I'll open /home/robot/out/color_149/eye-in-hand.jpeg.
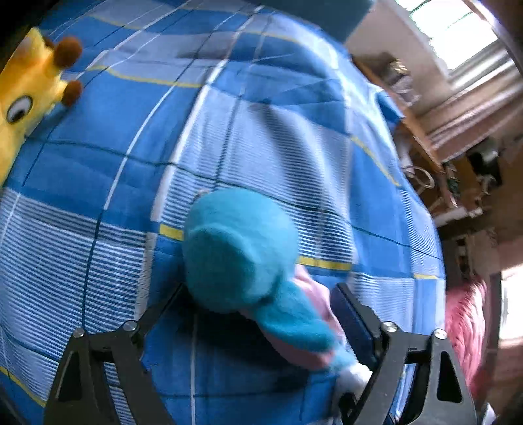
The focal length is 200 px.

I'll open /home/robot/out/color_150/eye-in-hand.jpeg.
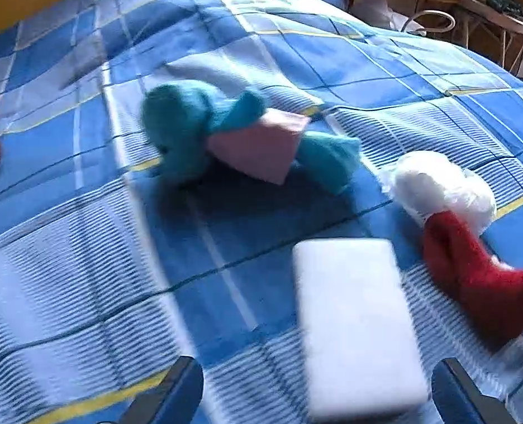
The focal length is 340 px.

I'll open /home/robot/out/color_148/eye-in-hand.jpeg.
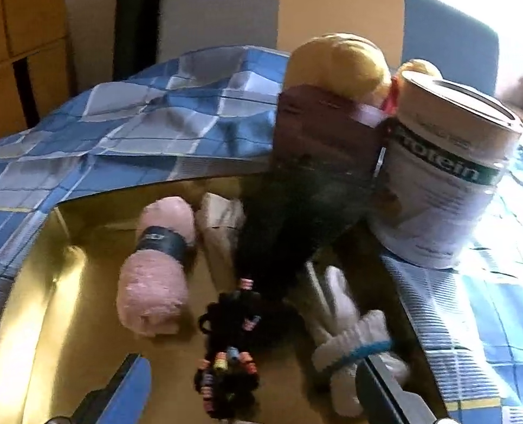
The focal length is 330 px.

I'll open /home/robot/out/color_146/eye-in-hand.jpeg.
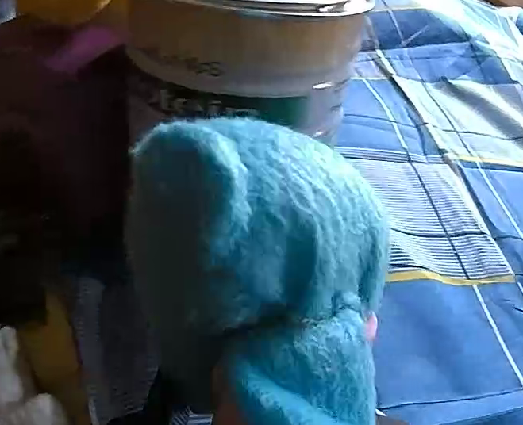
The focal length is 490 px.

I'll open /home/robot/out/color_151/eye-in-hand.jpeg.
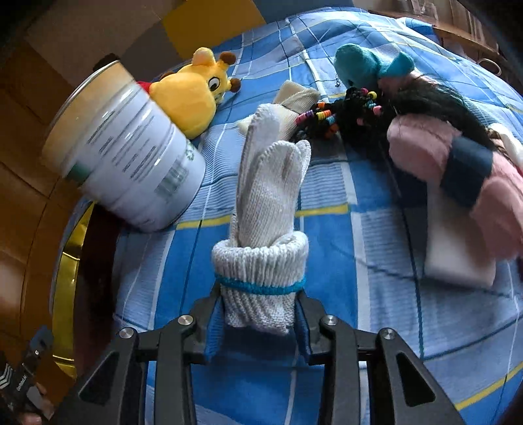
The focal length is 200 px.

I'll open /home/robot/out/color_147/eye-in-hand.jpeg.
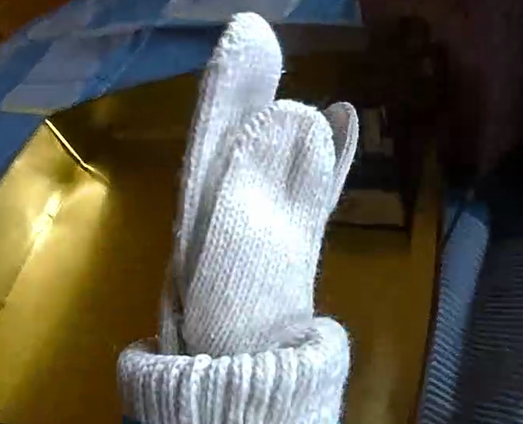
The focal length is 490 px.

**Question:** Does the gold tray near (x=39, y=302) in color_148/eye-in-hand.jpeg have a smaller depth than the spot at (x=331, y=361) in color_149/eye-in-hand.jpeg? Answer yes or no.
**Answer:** no

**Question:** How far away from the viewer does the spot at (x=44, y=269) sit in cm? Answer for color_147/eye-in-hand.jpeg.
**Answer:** 30.2

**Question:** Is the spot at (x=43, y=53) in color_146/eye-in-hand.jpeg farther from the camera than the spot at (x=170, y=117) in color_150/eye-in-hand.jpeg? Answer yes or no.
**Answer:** yes

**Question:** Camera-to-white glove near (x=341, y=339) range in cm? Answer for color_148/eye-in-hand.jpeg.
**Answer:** 18.1

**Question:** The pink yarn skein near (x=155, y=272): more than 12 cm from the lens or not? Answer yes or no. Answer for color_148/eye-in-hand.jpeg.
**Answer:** yes

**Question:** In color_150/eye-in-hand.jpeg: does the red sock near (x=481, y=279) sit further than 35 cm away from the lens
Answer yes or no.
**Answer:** no

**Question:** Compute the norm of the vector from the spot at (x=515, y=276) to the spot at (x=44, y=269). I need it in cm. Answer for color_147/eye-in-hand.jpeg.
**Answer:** 28.2

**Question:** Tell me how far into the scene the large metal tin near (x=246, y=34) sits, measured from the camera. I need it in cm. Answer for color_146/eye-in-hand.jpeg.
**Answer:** 19.6

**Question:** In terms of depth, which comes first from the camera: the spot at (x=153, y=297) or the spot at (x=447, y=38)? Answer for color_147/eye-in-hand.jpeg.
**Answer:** spot at (x=447, y=38)

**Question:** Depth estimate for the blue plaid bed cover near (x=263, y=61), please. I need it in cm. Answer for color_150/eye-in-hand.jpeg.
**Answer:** 34.7

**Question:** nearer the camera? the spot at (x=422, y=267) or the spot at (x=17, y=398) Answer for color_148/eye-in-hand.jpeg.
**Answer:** spot at (x=17, y=398)

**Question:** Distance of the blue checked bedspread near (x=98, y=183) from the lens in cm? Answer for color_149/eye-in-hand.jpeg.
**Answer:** 10.6

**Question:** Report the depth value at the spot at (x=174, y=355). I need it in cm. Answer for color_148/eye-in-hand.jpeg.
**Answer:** 21.8

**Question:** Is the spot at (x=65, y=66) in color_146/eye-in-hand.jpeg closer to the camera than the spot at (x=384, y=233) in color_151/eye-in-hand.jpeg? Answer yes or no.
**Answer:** no

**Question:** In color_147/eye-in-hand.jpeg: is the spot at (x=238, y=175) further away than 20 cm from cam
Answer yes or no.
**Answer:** no

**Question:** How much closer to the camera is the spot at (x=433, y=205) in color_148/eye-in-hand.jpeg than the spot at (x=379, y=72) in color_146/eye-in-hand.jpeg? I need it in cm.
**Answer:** 29.9

